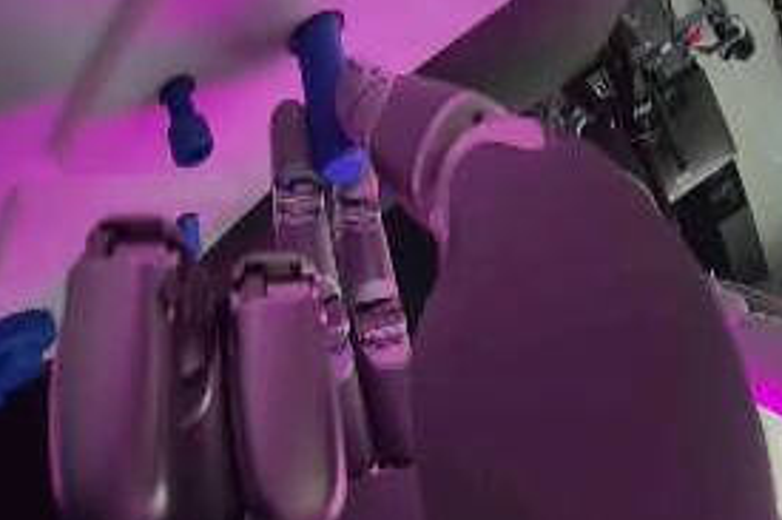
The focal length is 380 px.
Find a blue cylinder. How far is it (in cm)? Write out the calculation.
Location: (191, 140)
Edge pixels: (178, 78), (195, 165)
Apparent span = sqrt((195 - 178)^2 + (165 - 78)^2) = 89 px
Actual span ≈ 2.3 cm
Distance = focal length * actual span / apparent span = 380 * 2.3 / 89 = 9.8 cm
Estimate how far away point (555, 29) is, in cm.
31.9
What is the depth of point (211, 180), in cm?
17.2
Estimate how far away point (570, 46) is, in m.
0.401
